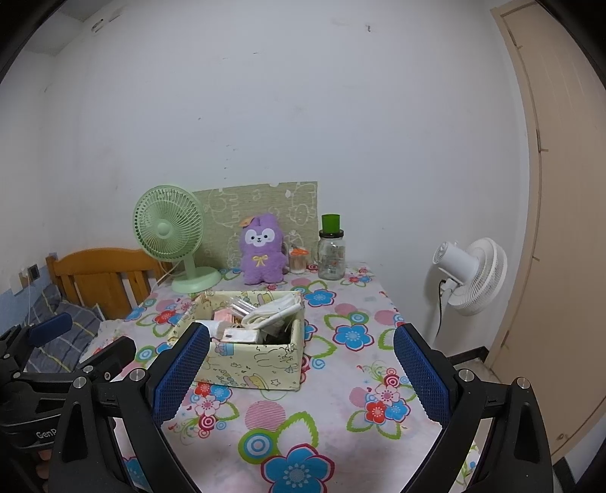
Prompt: Distance of pixel (x=336, y=336) from the lens? Give it in centimetres.
Response: 44.0

Prompt: depth from camera for pixel (x=181, y=437)
Give it in centimetres.
Response: 22.2

Prompt: How far away does pixel (x=489, y=345) sit from the point where this was shot? Give it in centimetres.
Response: 102.7

Prompt: Depth-wise, pixel (x=303, y=88) or pixel (x=494, y=310): which comes first?
Response: pixel (x=303, y=88)

